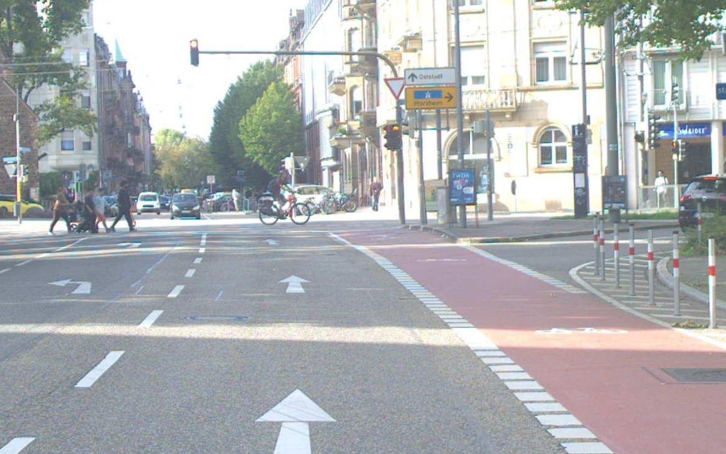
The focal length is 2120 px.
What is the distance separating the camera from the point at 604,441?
40.4 feet

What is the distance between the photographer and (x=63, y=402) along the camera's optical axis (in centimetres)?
1436

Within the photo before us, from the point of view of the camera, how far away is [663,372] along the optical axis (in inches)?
648

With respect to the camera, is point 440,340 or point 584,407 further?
point 440,340

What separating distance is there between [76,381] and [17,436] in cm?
343

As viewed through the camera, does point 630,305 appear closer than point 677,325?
No

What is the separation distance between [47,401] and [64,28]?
53948 mm

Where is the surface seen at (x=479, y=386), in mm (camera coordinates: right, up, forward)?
(860, -1165, 15613)

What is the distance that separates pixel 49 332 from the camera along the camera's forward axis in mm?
20662

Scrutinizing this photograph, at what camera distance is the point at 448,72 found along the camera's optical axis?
197ft

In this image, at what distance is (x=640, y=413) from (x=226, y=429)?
2779 millimetres

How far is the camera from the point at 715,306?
25.4 meters

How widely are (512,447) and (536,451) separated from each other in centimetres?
33

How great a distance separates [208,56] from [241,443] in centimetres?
5657

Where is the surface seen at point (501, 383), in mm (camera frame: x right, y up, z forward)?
(1022, -1146, 15670)

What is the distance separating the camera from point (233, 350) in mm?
18479

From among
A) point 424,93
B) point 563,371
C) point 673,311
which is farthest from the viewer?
point 424,93

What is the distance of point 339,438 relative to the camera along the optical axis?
12.4m

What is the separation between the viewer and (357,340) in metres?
19.8

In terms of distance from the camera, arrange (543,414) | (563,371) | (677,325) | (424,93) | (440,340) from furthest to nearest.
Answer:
(424,93) → (677,325) → (440,340) → (563,371) → (543,414)

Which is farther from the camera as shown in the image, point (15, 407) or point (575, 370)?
point (575, 370)

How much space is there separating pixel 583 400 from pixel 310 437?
2845 millimetres

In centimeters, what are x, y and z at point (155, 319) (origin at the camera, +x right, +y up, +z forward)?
(-220, -98, 2256)
